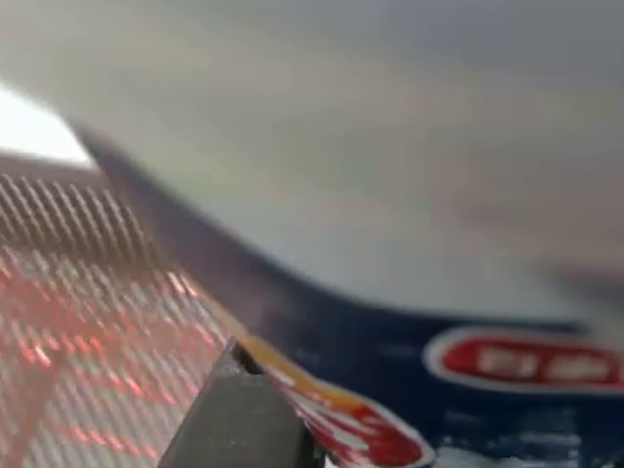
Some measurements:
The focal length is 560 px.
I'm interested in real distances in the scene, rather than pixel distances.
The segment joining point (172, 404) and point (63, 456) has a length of 7.3 centimeters.
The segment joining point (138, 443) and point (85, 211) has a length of 15.9 centimeters.
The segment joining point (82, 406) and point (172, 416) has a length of 6.2 centimeters.
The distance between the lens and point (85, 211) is 40.3 centimeters.
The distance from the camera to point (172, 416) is 38.8 centimeters.
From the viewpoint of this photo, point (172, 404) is 39.3 centimeters away.
